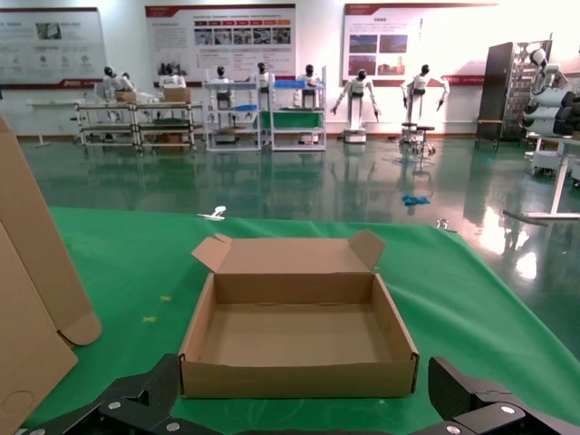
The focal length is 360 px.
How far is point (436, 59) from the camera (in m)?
5.504
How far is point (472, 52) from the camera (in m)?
5.459
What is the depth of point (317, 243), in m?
0.619
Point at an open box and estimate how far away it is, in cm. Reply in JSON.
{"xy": [300, 318], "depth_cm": 49.2}
